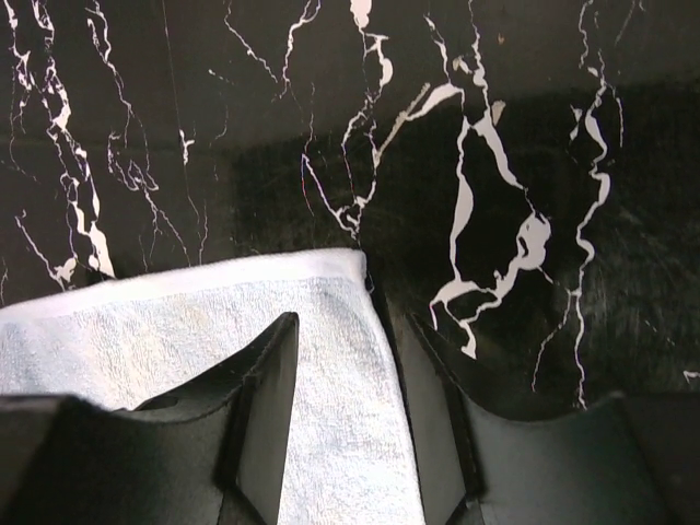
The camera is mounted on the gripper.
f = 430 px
[request] Quick sanity check: pixel x=378, y=502 more than 3 in out from the camera? Yes or no?
[reply] yes
[request] Quick sanity check: pixel x=307, y=175 more than 5.2 in out from the camera? Yes or no?
[reply] yes
[request] Quick sanity check: pixel x=246, y=413 more than 6 in out from the camera? Yes or no?
[reply] no
[request] Quick sanity check: pixel x=205, y=308 more than 20 in out from the camera? Yes or no?
[reply] no
[request] Quick sanity check: pixel x=486, y=135 more than 4 in out from the camera? Yes or no?
[reply] yes
[request] Quick sanity check: pixel x=120, y=359 more than 4.4 in out from the camera? Yes or no?
[reply] yes
